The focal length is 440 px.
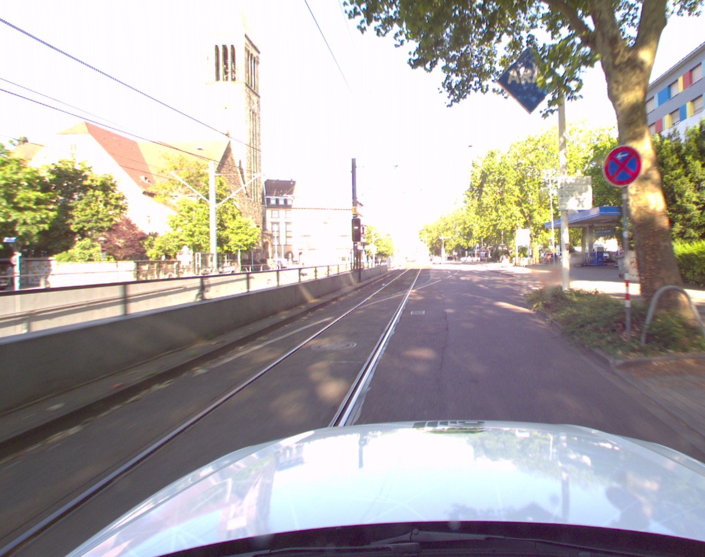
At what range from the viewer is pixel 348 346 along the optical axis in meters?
8.03

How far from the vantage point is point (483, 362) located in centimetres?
635

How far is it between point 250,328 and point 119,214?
48.4 m

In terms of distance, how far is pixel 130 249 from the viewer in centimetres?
4819

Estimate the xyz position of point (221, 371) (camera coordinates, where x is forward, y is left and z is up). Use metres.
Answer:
(6.84, 1.75, -1.28)

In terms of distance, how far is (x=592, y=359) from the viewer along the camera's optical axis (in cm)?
609

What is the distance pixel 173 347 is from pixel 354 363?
275 cm

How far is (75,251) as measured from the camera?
4246cm

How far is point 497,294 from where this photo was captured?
694 inches

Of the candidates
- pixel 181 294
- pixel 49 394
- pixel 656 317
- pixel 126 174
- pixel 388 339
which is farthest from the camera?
pixel 126 174

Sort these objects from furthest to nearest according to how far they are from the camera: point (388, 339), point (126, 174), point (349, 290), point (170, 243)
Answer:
point (126, 174)
point (170, 243)
point (349, 290)
point (388, 339)

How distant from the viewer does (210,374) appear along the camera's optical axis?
21.6ft

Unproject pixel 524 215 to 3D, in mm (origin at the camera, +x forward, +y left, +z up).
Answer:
(70241, -29474, 10498)

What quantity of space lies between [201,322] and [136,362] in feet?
5.26

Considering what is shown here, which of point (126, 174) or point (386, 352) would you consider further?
point (126, 174)

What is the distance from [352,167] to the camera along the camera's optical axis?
24973 millimetres

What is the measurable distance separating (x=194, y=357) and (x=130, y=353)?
889 mm

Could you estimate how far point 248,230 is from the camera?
5378 centimetres

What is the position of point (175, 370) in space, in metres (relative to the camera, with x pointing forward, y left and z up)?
(6.51, 2.22, -1.18)

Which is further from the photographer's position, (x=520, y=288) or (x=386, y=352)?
(x=520, y=288)

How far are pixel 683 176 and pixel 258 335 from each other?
616 inches

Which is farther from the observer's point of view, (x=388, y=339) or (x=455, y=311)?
(x=455, y=311)

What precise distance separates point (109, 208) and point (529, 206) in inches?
2055
